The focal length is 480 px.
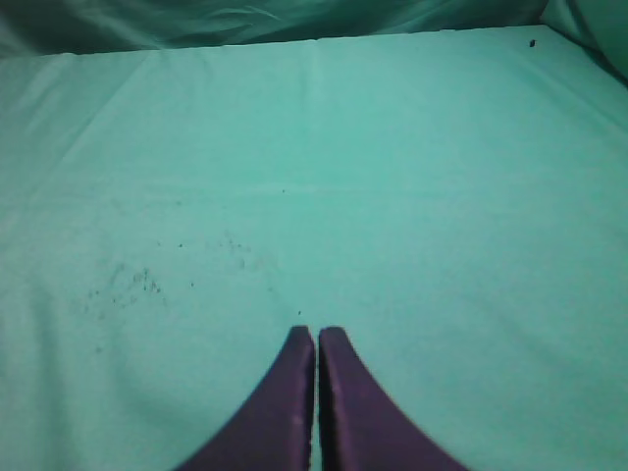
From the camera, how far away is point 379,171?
15.88 inches

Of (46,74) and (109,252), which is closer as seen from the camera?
(109,252)

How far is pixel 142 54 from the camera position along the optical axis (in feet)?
2.204

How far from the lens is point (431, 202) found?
1.196 feet

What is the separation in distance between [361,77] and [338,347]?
0.481 meters

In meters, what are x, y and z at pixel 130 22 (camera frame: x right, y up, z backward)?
(-0.270, 0.284, -0.703)

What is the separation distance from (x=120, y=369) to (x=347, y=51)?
0.464 m

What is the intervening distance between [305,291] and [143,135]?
0.919ft

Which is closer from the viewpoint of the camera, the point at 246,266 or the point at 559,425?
the point at 559,425

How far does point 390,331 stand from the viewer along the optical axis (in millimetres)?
281

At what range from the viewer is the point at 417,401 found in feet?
0.809

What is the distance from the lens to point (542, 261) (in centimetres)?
30.9

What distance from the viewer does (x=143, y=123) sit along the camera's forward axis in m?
0.512

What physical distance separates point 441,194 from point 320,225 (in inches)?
3.79

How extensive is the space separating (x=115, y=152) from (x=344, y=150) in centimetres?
22.4

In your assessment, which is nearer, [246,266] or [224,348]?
[224,348]

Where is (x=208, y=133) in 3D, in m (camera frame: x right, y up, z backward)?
(-0.108, 0.084, -0.482)

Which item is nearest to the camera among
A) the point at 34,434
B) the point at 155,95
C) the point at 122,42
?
the point at 34,434

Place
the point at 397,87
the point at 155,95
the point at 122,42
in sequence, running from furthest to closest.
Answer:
the point at 122,42
the point at 155,95
the point at 397,87

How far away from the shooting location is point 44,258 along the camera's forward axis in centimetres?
35.9

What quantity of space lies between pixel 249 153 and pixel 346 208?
0.410 feet

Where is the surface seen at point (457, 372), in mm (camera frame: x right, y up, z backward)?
(75, -82, -257)

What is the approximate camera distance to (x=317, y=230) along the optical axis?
355mm
